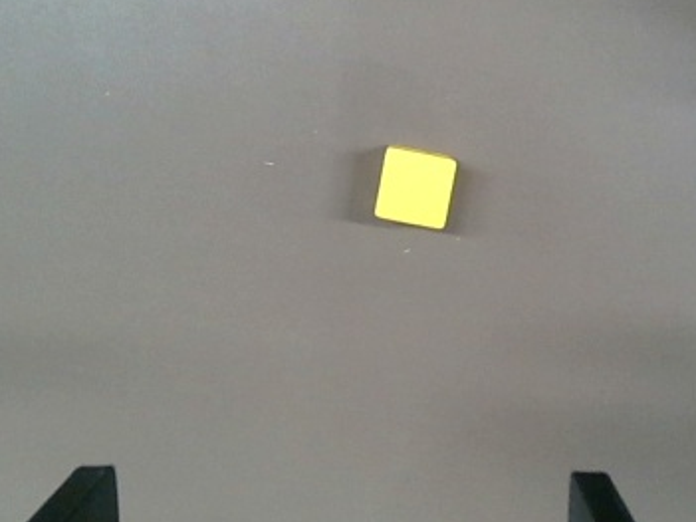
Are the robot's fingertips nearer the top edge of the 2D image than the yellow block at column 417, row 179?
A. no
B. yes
A
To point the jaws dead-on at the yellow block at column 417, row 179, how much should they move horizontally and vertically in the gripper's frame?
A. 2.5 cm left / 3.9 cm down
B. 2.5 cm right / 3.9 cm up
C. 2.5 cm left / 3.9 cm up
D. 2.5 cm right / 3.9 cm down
B
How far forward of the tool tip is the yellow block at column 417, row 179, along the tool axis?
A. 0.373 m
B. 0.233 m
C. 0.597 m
A
